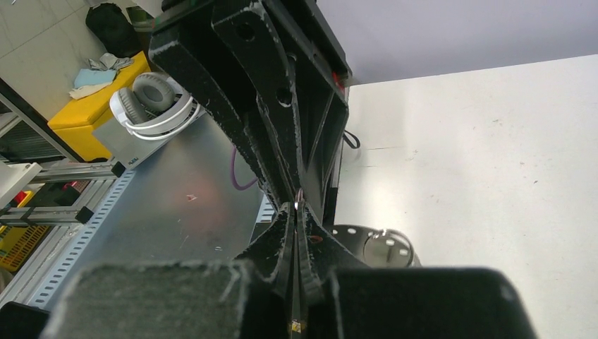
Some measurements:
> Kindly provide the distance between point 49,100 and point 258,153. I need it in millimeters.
Roughly 2796 millimeters.
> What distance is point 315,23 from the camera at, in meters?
Point 315,23 sits about 0.151 meters away.
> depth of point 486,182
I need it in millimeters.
Around 431 millimeters.
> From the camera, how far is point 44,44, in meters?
The depth is 2.221 meters.
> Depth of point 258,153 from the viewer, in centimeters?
Maybe 14.2 centimeters.
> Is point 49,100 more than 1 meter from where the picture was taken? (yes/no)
yes
